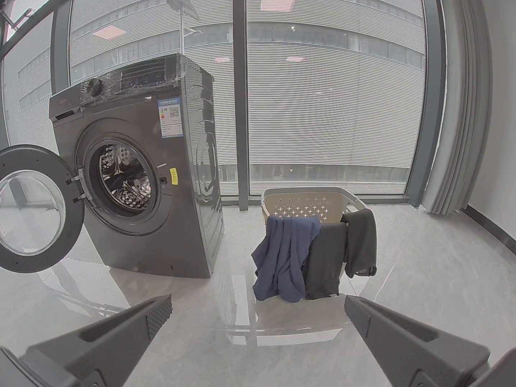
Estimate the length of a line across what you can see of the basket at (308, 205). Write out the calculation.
Actual size ≈ 41.4 cm
Opposite edges: (261, 206), (363, 204)
Size in pixels = √((363 - 261)² + (206 - 204)²) = 102 px
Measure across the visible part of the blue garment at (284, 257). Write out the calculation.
Actual size ≈ 16.1 cm
Opposite edges: (254, 250), (303, 262)
Size in pixels = √((303 - 254)² + (262 - 250)²) = 50 px
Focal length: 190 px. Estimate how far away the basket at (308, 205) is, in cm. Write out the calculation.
Depth = focal length × actual size / size in pixels = 190 × 41.4 / 102 = 77.1 cm
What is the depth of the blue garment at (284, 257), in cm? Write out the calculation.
Depth = focal length × actual size / size in pixels = 190 × 16.1 / 50 = 61.2 cm
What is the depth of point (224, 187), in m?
1.398
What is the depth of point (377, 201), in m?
1.376
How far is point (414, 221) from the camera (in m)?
1.117
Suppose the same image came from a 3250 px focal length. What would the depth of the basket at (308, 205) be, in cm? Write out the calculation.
Depth = focal length × actual size / size in pixels = 3250 × 41.4 / 102 = 1319.1 cm
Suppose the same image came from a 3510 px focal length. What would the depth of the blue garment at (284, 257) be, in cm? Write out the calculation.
Depth = focal length × actual size / size in pixels = 3510 × 16.1 / 50 = 1130.2 cm
